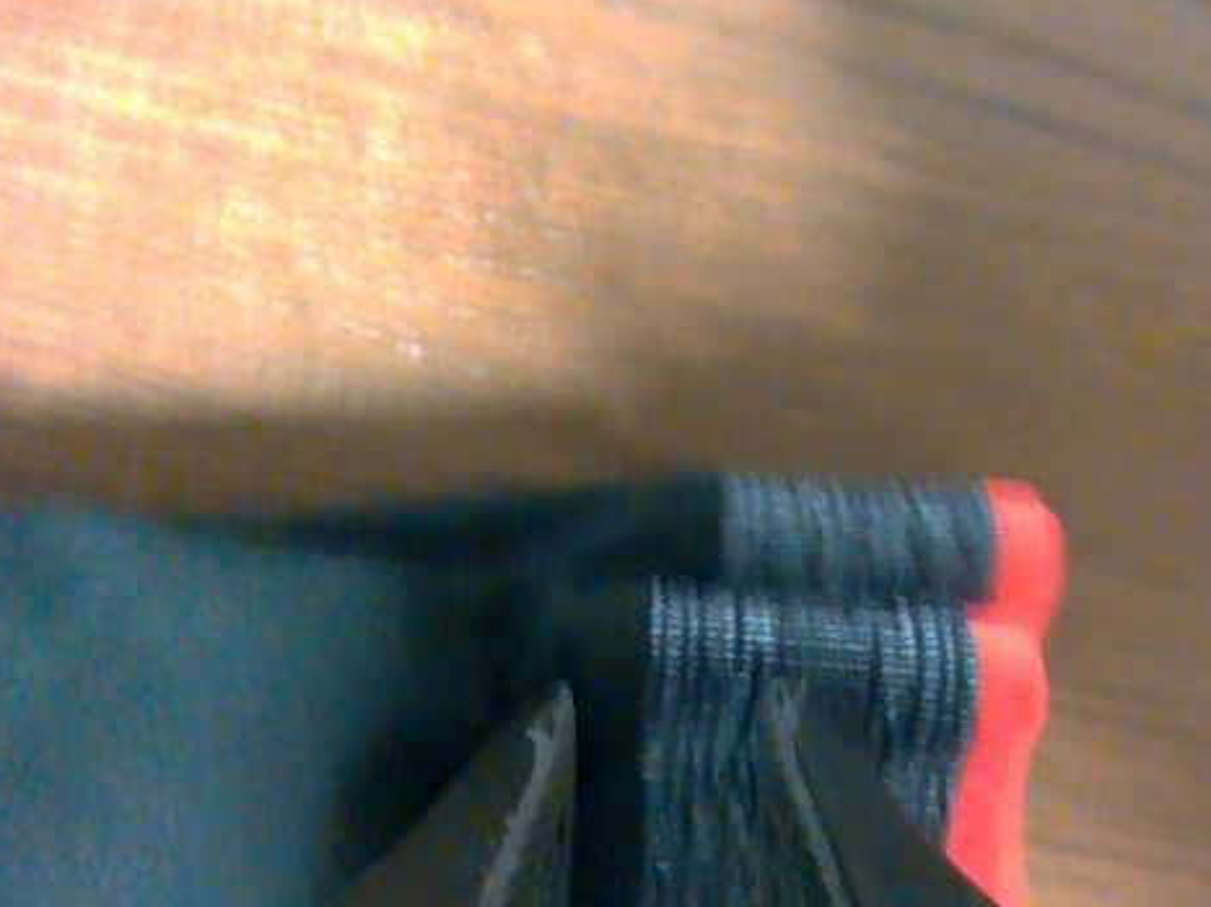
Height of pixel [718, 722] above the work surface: 3 cm.
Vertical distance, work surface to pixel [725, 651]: 3 cm.
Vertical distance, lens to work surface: 13 cm.
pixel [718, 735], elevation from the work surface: 3 cm.
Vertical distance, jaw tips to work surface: 3 cm.
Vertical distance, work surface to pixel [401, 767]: 0 cm.
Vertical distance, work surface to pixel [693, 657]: 3 cm.
